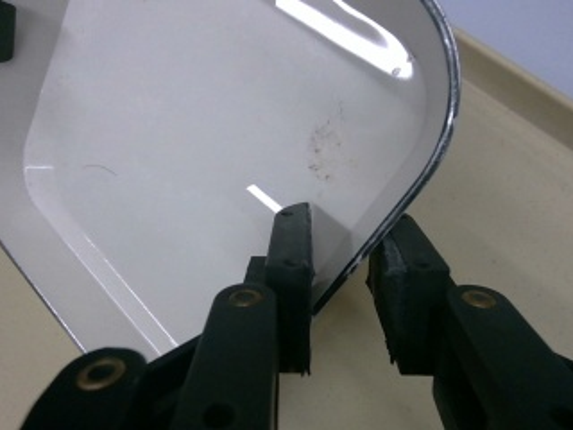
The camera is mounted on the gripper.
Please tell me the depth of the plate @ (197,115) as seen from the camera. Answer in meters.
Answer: ~0.15 m.
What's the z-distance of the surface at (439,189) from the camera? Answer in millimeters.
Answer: ~136 mm.
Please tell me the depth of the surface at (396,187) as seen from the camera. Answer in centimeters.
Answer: ~11 cm.
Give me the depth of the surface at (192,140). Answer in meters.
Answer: ~0.15 m.
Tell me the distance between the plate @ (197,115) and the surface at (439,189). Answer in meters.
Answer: ~0.10 m.
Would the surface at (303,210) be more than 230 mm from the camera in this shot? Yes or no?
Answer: No.
